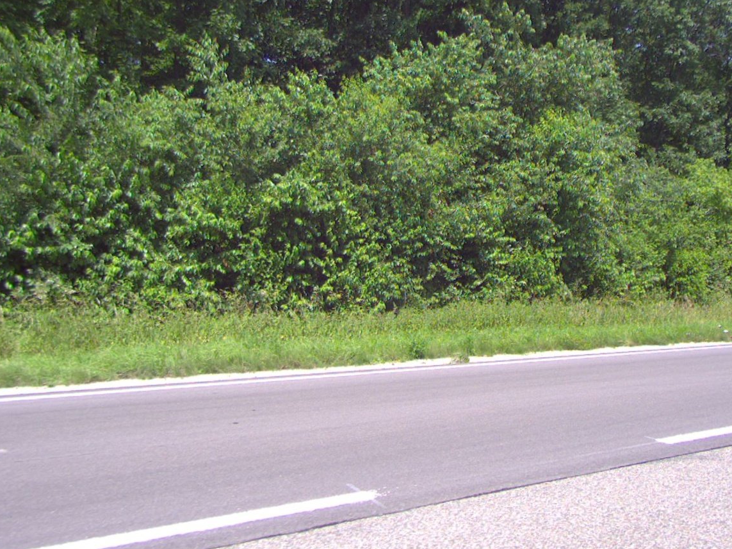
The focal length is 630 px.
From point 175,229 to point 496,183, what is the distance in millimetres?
10053

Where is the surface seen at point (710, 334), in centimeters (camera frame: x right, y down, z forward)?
(743, 123, 1391)

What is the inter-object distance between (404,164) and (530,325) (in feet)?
14.2

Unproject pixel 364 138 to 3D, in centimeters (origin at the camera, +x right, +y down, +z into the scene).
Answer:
(-5, -286, 1376)

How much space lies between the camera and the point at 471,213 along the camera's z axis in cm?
1550

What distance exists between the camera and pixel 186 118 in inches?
499

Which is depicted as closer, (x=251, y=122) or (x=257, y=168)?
(x=251, y=122)

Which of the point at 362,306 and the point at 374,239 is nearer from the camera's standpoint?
the point at 362,306

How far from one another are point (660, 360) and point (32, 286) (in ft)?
34.2

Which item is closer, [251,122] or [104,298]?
[104,298]

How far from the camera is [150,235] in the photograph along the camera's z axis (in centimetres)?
1217

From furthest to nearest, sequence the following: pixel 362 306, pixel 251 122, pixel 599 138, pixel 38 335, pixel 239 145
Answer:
pixel 599 138, pixel 362 306, pixel 239 145, pixel 251 122, pixel 38 335

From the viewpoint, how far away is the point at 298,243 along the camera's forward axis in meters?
12.9

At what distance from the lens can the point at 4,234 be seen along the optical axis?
34.0 feet

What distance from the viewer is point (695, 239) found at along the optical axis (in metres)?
21.2

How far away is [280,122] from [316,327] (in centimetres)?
568

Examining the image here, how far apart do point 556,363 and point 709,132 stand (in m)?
31.7

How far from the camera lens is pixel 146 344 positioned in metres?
9.45

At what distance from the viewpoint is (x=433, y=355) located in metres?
10.4

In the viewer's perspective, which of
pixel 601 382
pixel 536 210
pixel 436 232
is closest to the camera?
pixel 601 382

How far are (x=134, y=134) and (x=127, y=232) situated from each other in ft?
5.84

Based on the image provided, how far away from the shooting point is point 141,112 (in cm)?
1243

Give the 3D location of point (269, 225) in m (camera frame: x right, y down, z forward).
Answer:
(-1.99, -0.97, 12.94)
